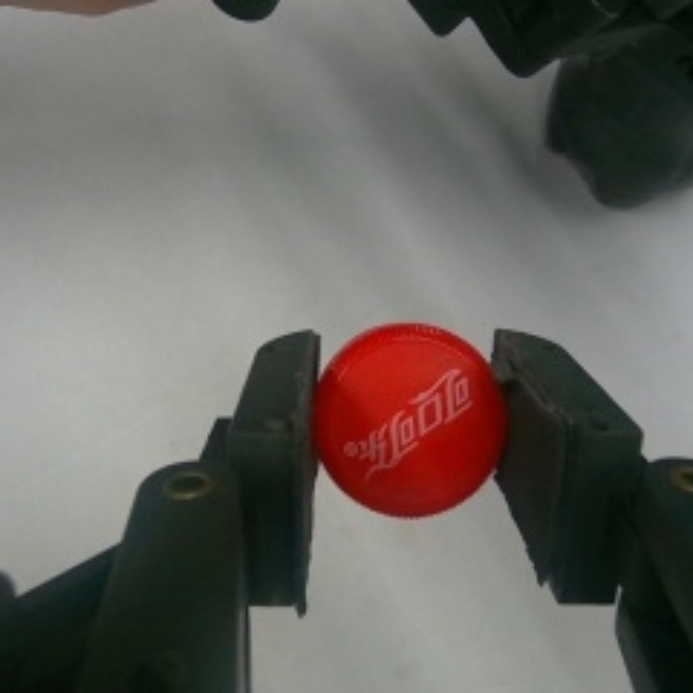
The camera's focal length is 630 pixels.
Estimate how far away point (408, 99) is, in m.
0.219
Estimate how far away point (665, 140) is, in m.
0.154
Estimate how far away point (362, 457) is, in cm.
8.9
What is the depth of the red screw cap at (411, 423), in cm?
8.9
